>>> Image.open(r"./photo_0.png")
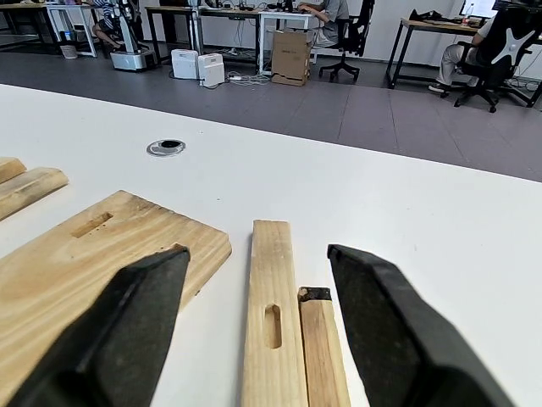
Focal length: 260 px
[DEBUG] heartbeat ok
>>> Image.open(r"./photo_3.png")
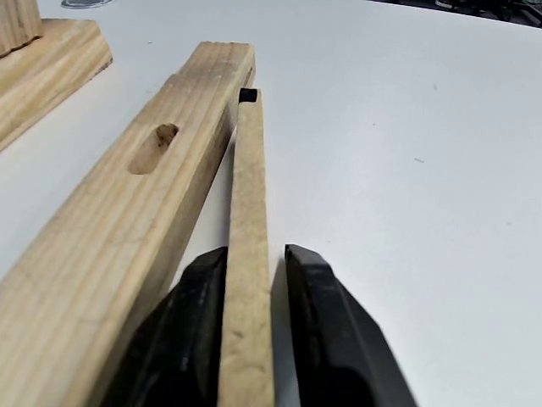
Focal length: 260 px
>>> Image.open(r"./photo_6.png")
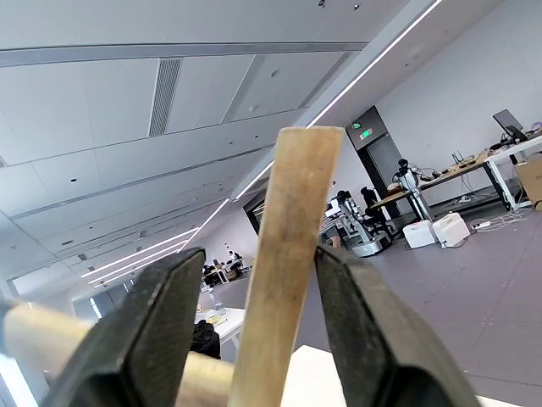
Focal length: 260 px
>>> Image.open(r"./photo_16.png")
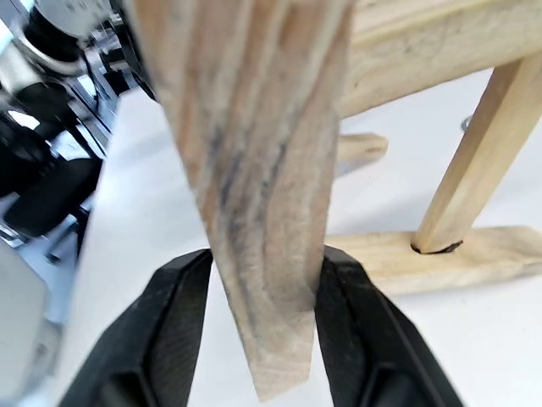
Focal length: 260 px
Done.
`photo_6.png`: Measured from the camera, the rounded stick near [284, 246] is 94 mm away.
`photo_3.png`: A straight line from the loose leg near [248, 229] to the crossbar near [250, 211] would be 8 mm long.
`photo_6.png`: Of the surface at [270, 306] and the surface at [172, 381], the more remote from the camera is the surface at [270, 306].
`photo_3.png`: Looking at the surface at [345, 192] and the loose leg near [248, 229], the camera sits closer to the loose leg near [248, 229].
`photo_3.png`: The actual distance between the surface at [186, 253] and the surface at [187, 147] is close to 45 mm.
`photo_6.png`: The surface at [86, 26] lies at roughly 1365 mm from the camera.
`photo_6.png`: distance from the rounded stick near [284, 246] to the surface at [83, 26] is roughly 1927 mm
